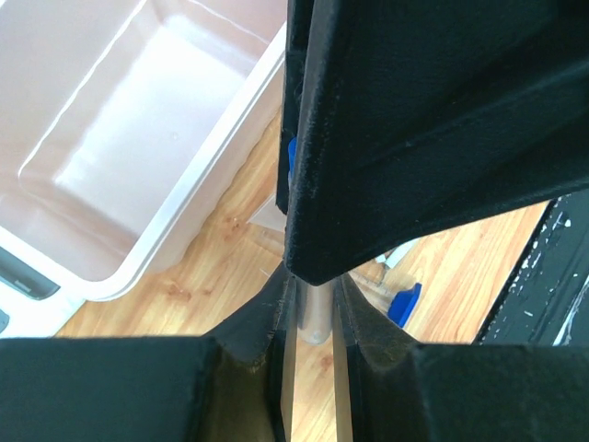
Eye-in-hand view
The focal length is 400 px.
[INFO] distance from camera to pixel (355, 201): 80mm.
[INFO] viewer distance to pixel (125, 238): 422mm.
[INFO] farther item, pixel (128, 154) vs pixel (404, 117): Pixel (128, 154).
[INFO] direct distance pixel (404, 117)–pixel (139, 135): 426mm.
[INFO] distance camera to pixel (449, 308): 395mm.
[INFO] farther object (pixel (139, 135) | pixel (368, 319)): Pixel (139, 135).
